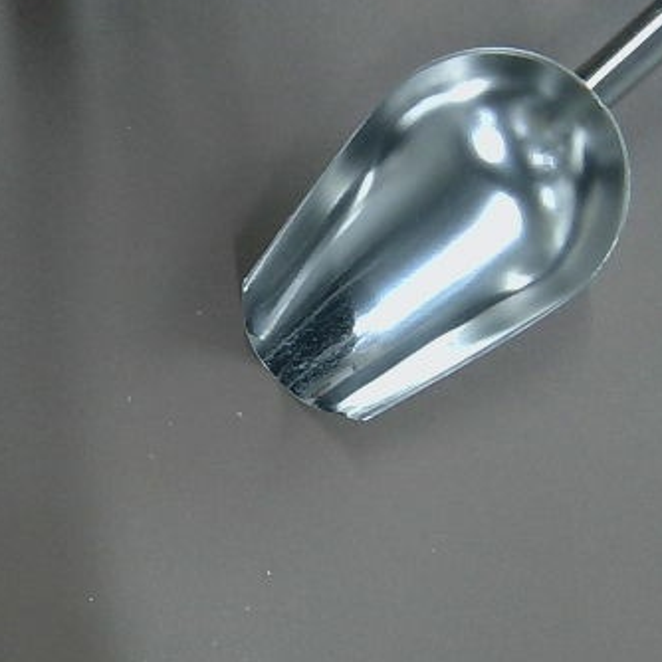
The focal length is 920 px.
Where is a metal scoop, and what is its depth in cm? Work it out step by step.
Location: (448, 232)
Endpoints: (454, 54), (624, 223)
Apparent size = sqrt((624 - 454)^2 + (223 - 54)^2) = 240 px
Actual size: about 8.4 cm
Distance = focal length * actual size / apparent size = 920 * 8.4 / 240 = 32.2 cm
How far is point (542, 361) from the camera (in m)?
0.36
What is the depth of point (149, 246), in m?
0.36
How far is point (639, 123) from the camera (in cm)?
36.0
